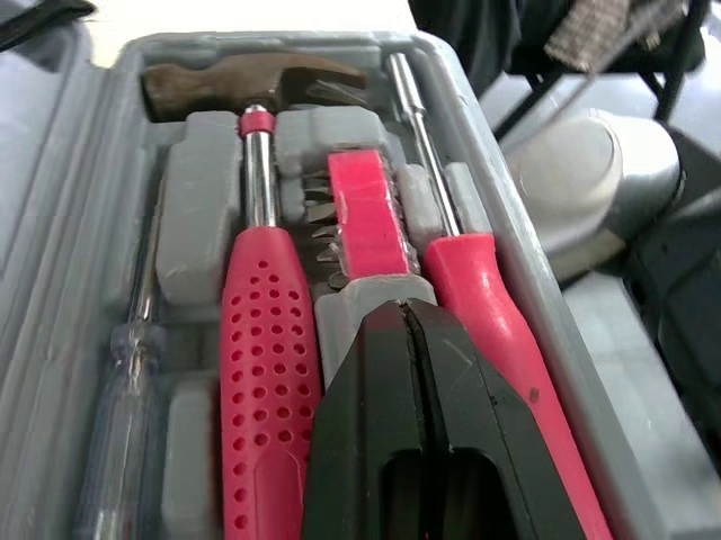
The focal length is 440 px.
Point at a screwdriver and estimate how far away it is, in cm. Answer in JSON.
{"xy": [462, 267], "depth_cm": 11.2}
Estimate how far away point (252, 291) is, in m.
0.099
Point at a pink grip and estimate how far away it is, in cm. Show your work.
Position in the image: (268, 351)
Edges: (221, 383), (319, 383)
Size in pixels = 319 - 221 = 98 px
Physical size: about 2.0 cm
Depth = focal length * physical size / size in pixels = 440 * 2.0 / 98 = 9.0 cm
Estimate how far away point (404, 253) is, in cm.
11.3
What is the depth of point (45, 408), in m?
0.084
